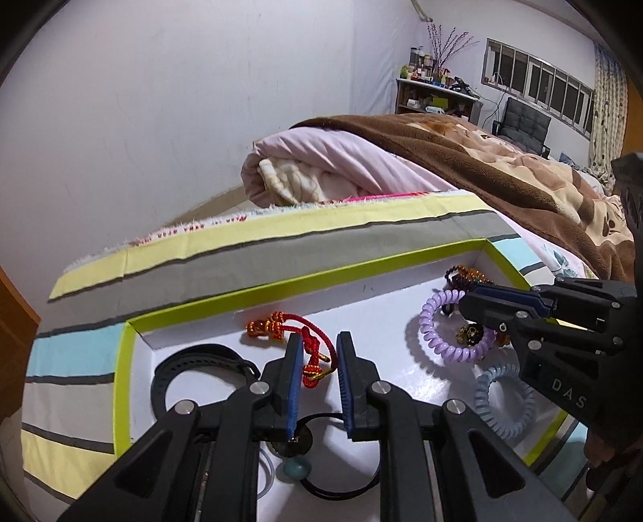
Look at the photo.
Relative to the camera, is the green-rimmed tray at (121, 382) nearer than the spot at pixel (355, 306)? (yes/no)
Yes
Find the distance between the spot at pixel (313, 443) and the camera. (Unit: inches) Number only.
4
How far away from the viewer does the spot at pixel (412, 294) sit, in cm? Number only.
17
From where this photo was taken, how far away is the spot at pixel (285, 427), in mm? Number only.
66
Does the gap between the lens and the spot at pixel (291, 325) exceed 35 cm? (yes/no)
No
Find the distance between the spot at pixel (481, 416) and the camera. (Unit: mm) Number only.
103
